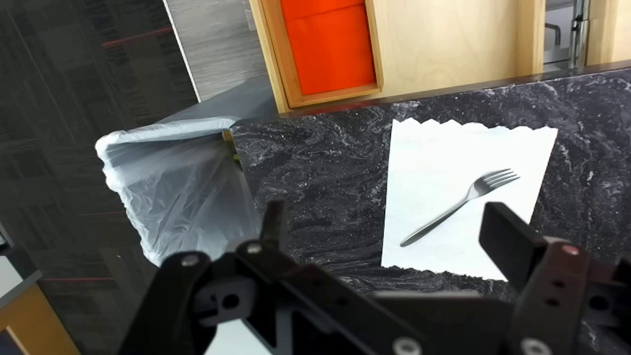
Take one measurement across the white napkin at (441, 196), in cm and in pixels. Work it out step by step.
Physical size ~ 19.6 cm
Edges: (387, 192), (534, 204)
Apparent size = sqrt((534 - 387)**2 + (204 - 192)**2) = 147 px
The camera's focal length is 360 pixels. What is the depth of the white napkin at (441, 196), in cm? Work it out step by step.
Depth = focal length * physical size / apparent size = 360 * 19.6 / 147 = 48.0 cm
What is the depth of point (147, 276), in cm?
216.0
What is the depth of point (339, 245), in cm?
59.2
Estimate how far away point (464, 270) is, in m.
0.557
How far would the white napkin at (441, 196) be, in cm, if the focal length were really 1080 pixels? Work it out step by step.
Depth = focal length * physical size / apparent size = 1080 * 19.6 / 147 = 144.0 cm
